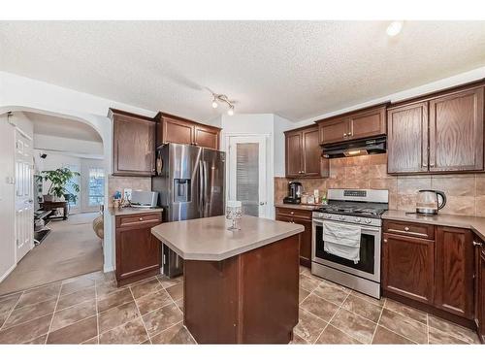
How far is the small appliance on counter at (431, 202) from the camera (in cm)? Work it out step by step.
Edges: (415, 202), (446, 202)
Physical size ≈ 35.0 cm
Apparent size = 446 - 415 = 31 px
Focal length ≈ 190 px
Distance = focal length × physical size / apparent size = 190 × 35.0 / 31 = 214.5 cm
